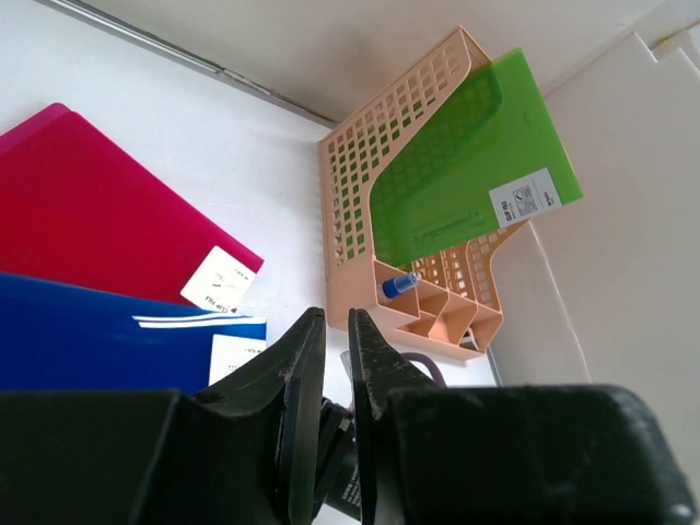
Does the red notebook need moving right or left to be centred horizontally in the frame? right
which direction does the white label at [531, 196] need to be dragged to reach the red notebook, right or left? left
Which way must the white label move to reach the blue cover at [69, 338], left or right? left
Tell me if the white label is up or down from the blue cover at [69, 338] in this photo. up
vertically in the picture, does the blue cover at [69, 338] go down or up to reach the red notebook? up
